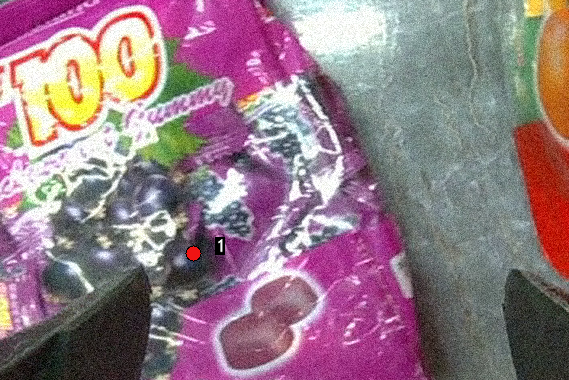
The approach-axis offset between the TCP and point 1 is 3.0 cm.
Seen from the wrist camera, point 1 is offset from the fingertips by 4.0 cm left.
